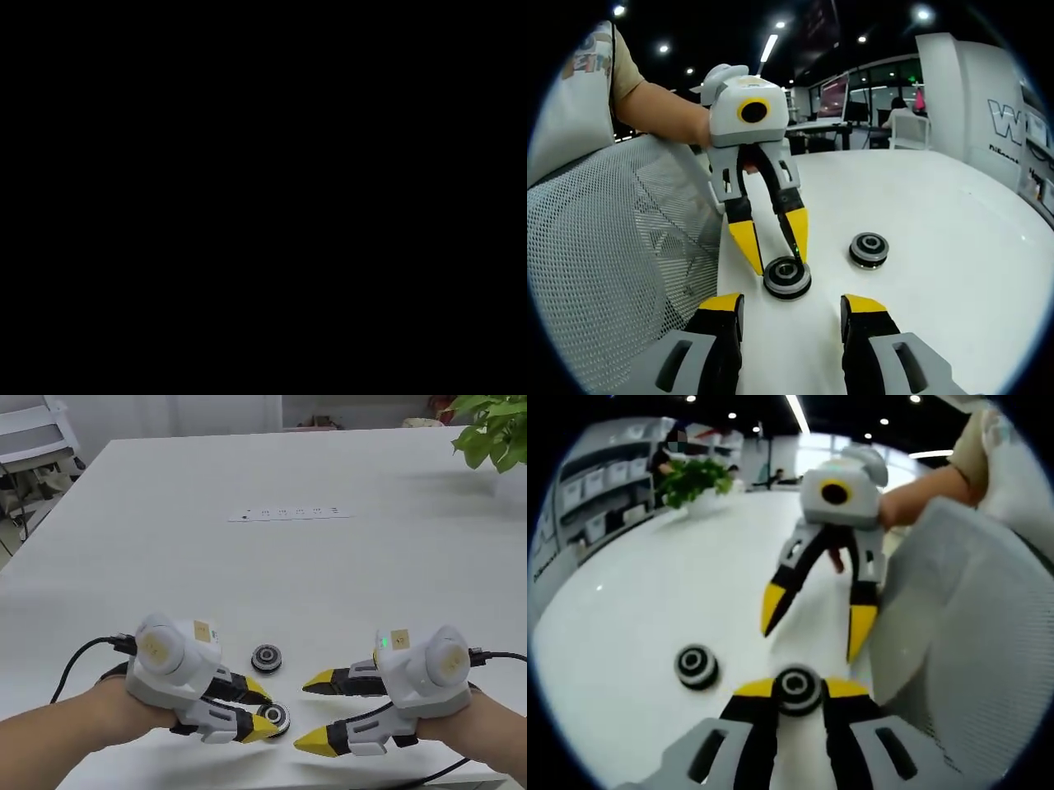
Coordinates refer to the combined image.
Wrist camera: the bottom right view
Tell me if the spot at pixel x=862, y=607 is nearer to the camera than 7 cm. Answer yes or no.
No
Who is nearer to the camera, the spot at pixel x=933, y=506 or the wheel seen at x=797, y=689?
That's the wheel seen at x=797, y=689.
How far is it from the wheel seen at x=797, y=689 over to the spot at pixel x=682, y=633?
My estimate is 14.9 cm.
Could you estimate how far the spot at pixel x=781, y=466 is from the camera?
Maybe 387.2 cm.
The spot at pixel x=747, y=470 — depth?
It's 379.9 cm away.
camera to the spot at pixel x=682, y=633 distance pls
Its depth is about 17.2 cm.
